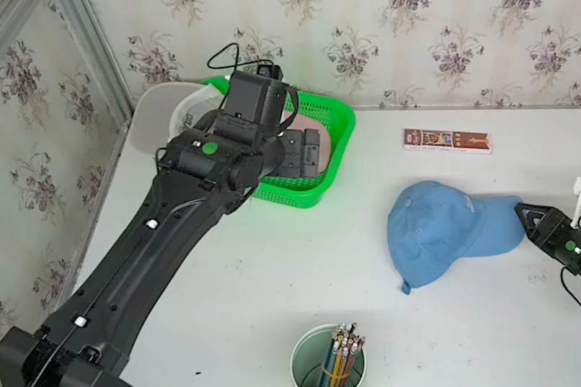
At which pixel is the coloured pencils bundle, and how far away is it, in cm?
(347, 341), 69.9 cm
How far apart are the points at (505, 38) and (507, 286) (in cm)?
53.4
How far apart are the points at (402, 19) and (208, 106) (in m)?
0.452
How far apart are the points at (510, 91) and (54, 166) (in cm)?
97.4
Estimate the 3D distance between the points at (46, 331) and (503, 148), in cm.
93.7
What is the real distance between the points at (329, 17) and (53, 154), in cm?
59.6
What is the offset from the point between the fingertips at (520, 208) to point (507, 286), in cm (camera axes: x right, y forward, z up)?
-2.2, 0.1, -13.6
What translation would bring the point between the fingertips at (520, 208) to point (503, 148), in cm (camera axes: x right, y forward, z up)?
3.5, 23.5, 11.0
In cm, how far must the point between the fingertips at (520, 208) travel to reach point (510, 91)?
41.1
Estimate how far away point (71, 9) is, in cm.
100.9
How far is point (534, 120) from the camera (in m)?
1.233
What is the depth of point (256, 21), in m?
1.096
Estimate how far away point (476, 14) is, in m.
1.092
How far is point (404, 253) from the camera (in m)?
0.901
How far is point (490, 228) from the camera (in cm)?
91.6
